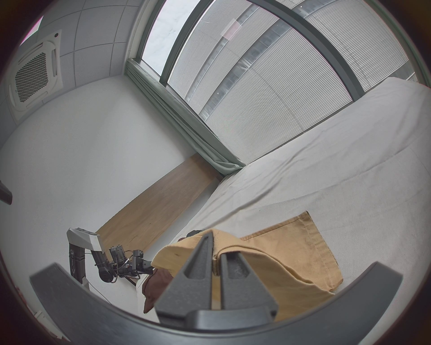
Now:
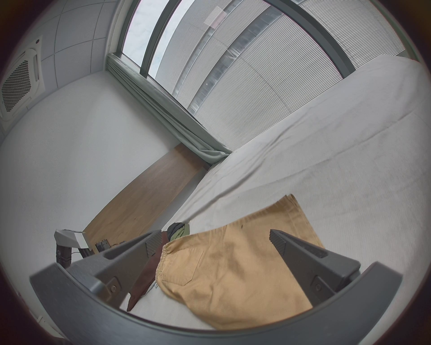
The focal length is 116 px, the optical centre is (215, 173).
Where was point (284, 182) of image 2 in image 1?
[300, 200]
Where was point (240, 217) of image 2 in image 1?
[263, 228]
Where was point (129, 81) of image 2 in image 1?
[149, 88]
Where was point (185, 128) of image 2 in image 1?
[202, 139]
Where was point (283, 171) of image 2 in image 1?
[299, 191]
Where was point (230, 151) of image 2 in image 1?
[244, 165]
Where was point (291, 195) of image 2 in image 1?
[306, 211]
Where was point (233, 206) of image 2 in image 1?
[254, 219]
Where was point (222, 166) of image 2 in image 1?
[236, 179]
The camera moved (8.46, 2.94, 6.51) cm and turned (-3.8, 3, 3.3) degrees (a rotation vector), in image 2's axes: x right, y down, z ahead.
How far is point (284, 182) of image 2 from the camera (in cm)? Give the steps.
Match in image 1: (300, 200)
Lens distortion: too large to triangulate
Estimated depth ≈ 28.3 cm
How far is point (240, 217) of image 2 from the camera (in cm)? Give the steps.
Match in image 1: (263, 228)
Lens distortion: too large to triangulate
Estimated depth ≈ 31.6 cm
